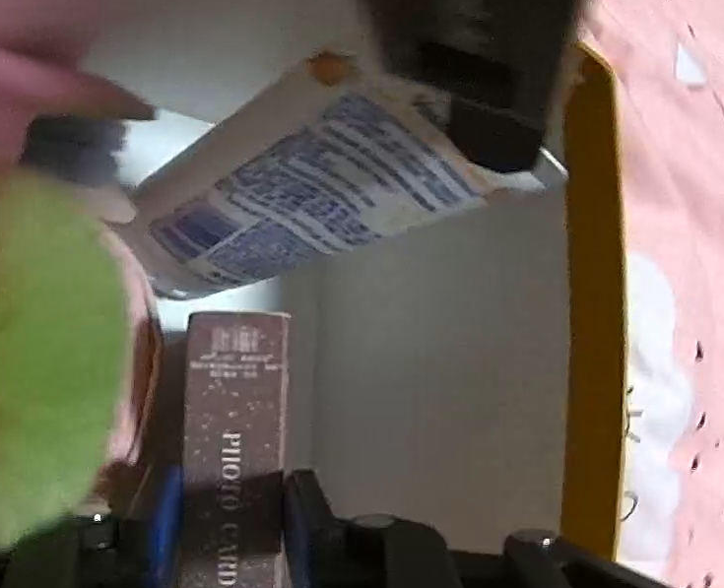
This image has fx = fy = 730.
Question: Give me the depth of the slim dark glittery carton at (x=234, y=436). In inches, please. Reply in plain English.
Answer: Maybe 5.5 inches.

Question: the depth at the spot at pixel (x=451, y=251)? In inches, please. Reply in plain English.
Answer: Roughly 8.4 inches.

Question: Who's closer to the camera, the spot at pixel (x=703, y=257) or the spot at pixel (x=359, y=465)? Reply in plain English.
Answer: The spot at pixel (x=359, y=465).

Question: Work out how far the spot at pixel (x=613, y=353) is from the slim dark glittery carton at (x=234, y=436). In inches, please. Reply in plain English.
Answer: It comes to 3.7 inches.

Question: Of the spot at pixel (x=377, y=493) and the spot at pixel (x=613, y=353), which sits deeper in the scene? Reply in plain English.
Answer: The spot at pixel (x=377, y=493) is deeper.

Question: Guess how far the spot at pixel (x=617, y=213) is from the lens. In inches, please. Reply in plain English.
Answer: 7.0 inches from the camera.

